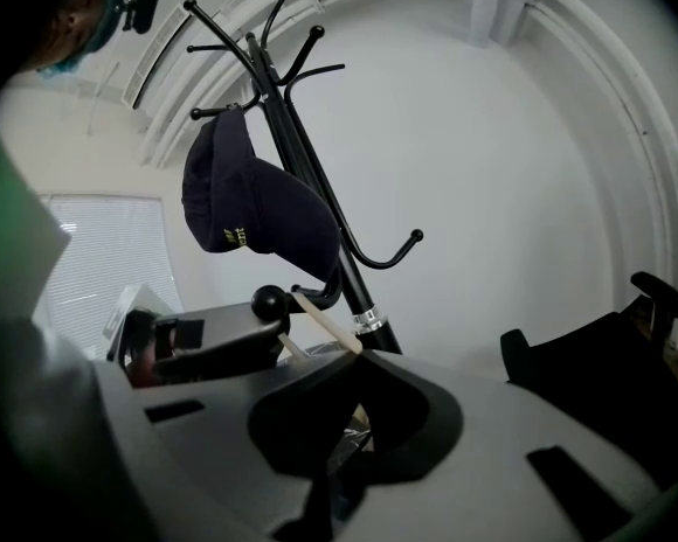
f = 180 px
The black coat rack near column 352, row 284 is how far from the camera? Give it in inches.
8.4in or so.
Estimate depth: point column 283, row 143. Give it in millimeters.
Around 198mm.
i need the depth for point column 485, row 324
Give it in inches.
Somewhere near 26.4in.
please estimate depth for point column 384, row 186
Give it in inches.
I'd estimate 29.0in.
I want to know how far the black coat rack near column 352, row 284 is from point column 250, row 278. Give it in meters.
Approximately 1.041m.
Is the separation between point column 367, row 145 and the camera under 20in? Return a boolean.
false
